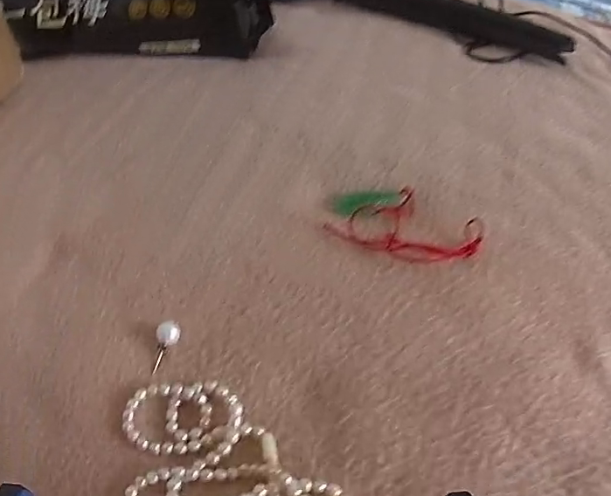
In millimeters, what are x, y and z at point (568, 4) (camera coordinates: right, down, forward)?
(338, -318, 577)

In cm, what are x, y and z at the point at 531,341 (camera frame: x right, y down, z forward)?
(8.5, 3.1, 18.7)

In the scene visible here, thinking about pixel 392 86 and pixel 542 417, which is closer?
pixel 542 417

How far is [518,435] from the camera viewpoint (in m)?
0.160

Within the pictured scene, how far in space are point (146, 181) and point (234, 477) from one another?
6.32 inches

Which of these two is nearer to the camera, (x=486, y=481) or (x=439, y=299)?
(x=486, y=481)

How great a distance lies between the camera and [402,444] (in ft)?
0.519

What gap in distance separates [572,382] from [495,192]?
106mm

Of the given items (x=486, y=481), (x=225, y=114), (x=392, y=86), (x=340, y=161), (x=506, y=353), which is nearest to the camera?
(x=486, y=481)

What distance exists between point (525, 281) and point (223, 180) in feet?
0.474

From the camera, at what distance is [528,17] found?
1.486 feet

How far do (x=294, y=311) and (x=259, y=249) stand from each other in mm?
36

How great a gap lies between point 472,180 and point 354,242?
0.257ft

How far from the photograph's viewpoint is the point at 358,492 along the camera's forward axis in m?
0.147

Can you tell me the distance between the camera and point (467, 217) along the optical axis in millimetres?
236

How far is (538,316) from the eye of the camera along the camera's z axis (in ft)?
0.642

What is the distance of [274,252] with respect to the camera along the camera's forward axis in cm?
21.9

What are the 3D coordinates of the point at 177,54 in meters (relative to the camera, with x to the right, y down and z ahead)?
(-0.091, -0.149, 0.381)

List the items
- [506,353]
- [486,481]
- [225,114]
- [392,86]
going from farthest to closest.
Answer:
[392,86] → [225,114] → [506,353] → [486,481]

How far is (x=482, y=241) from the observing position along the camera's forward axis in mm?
223

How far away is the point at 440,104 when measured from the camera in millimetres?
318

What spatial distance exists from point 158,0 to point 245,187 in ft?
0.638
